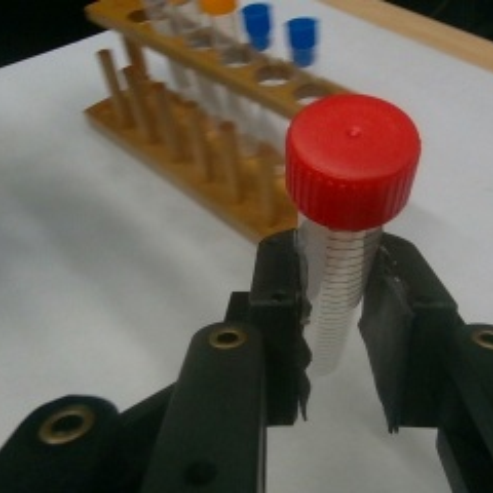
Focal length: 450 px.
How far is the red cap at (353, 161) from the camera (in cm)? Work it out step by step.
Actual size ≈ 1.8 cm
Edge pixels: (353, 95), (353, 229)
Size in pixels = 229 - 95 = 134 px
Distance from the camera = focal length * actual size / size in pixels = 450 * 1.8 / 134 = 6.0 cm
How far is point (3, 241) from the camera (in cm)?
28.7
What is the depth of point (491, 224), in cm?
29.6
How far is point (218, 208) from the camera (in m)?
0.288
